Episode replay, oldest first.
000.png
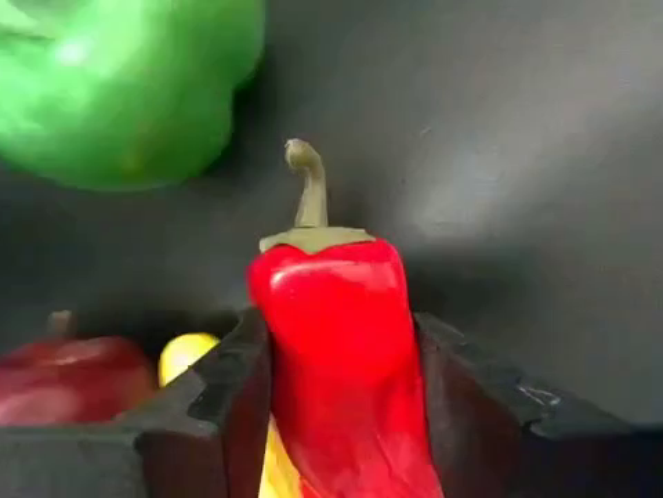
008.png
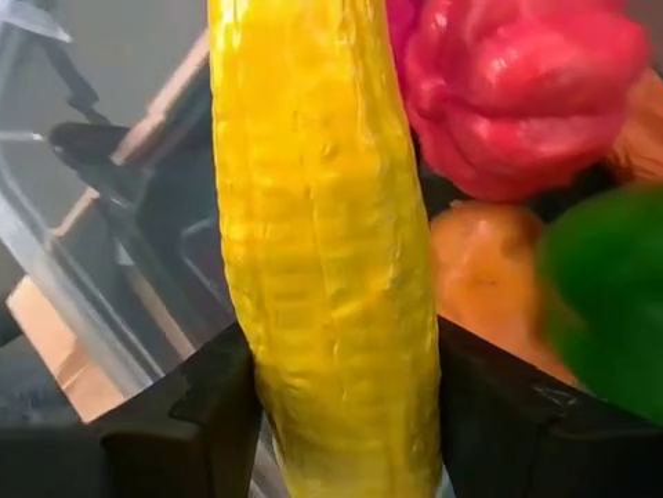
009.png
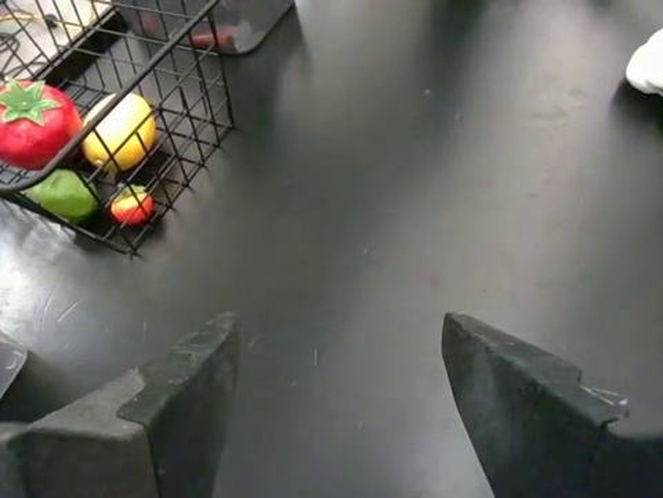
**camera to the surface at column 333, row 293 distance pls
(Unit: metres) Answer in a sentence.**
The depth of the surface at column 333, row 293 is 0.321 m.

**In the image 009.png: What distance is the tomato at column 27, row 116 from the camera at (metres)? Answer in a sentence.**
The depth of the tomato at column 27, row 116 is 0.317 m.

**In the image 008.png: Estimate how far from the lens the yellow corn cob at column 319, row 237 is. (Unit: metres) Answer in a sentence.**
The depth at the yellow corn cob at column 319, row 237 is 0.072 m.

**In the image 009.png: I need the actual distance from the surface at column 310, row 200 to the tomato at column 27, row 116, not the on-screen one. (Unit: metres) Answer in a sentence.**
The distance separating the surface at column 310, row 200 and the tomato at column 27, row 116 is roughly 0.222 m.

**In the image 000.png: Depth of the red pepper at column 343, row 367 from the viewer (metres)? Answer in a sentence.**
Looking through the camera, the red pepper at column 343, row 367 is about 0.091 m away.

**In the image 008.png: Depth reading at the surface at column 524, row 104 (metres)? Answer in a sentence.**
The surface at column 524, row 104 is at a depth of 0.143 m.

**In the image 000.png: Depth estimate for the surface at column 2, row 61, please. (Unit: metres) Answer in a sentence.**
The range from the camera to the surface at column 2, row 61 is 0.085 m.

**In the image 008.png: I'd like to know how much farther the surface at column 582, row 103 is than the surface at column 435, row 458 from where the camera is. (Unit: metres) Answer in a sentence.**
Measured from the camera, the surface at column 582, row 103 sits behind the surface at column 435, row 458 by 0.055 m.

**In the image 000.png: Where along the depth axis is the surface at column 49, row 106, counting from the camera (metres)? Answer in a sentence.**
The distance from the camera to the surface at column 49, row 106 is 0.089 m.

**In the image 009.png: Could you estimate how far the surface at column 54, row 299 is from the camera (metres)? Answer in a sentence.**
From the lens, the surface at column 54, row 299 is about 0.340 m away.

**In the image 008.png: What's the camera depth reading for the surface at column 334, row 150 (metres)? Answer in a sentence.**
Measured from the camera, the surface at column 334, row 150 is 0.070 m away.

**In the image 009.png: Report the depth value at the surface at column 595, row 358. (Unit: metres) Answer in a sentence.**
The camera sees the surface at column 595, row 358 at a depth of 0.281 m.

